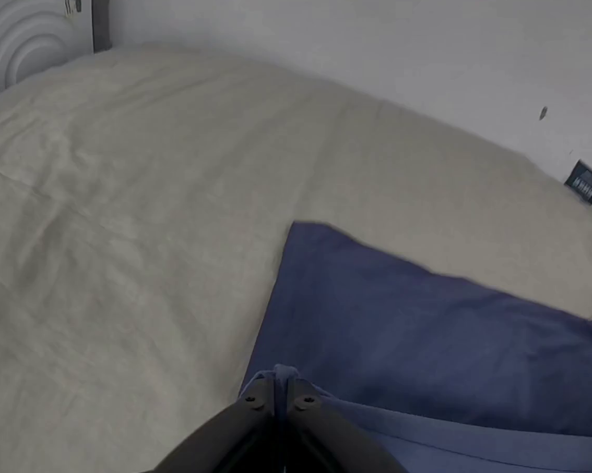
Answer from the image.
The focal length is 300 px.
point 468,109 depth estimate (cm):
76
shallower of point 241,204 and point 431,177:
point 241,204
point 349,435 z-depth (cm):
7
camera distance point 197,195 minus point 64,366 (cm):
14
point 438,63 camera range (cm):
71
